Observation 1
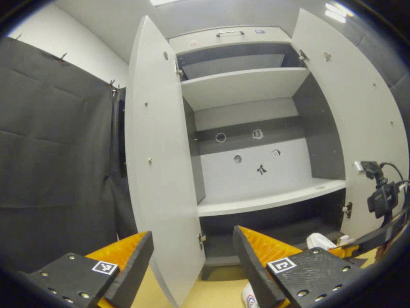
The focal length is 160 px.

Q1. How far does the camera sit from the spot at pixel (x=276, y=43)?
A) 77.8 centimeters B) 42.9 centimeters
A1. B) 42.9 centimeters

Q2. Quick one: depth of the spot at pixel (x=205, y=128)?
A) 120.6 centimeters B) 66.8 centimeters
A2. B) 66.8 centimeters

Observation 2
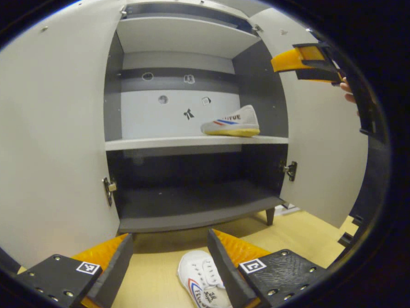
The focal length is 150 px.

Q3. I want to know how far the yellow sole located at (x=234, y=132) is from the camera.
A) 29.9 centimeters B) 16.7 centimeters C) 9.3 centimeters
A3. A) 29.9 centimeters

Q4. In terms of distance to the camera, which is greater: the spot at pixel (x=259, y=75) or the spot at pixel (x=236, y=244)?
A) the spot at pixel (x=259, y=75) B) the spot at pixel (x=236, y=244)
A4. A) the spot at pixel (x=259, y=75)

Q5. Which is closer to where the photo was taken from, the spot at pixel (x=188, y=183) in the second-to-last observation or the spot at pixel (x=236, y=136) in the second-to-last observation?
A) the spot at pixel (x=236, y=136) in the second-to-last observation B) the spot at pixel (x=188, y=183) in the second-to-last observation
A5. B) the spot at pixel (x=188, y=183) in the second-to-last observation

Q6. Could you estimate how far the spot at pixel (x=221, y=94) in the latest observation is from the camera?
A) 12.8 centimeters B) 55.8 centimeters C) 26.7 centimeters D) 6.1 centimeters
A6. B) 55.8 centimeters

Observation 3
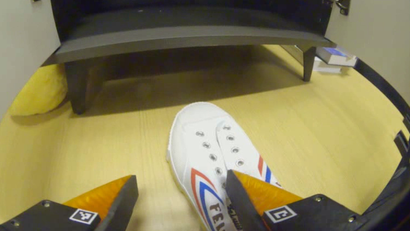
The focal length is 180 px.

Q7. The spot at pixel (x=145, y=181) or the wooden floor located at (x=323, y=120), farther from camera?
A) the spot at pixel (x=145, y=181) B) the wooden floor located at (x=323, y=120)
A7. B) the wooden floor located at (x=323, y=120)

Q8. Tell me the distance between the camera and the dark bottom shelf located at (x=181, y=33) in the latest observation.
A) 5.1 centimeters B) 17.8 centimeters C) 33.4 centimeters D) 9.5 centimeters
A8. B) 17.8 centimeters

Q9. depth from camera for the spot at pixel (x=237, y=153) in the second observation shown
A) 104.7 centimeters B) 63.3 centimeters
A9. B) 63.3 centimeters

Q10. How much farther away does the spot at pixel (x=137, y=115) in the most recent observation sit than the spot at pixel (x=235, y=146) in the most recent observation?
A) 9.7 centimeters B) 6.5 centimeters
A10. B) 6.5 centimeters

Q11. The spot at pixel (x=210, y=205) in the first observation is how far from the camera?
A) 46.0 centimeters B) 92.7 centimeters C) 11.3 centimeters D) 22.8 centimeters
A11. A) 46.0 centimeters

